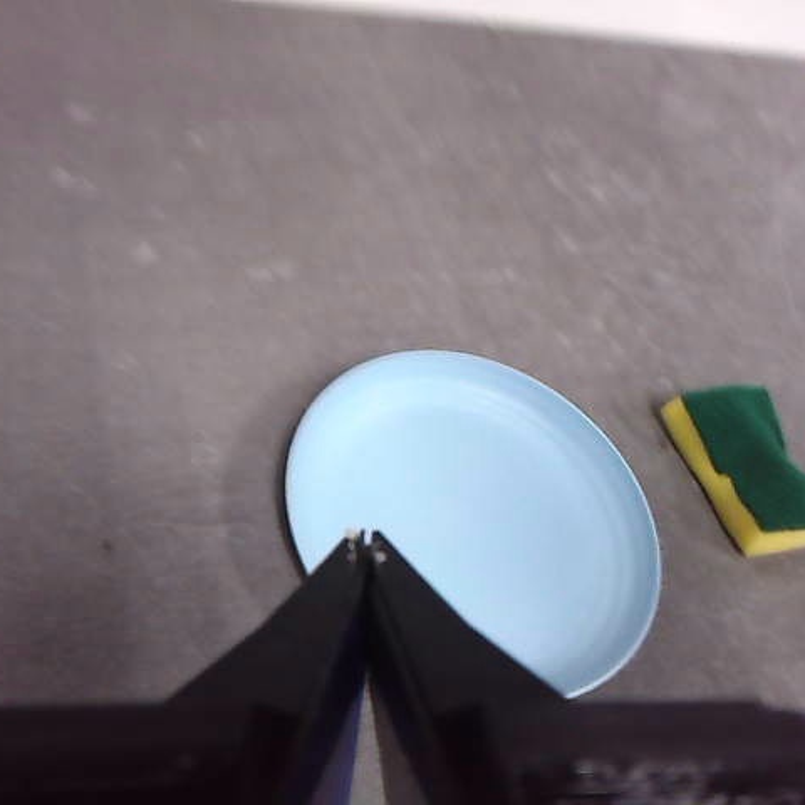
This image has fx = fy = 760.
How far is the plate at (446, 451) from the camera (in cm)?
39.9
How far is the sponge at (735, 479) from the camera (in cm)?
44.1
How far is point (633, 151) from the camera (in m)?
0.719
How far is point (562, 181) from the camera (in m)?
0.654
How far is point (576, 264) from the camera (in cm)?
58.9
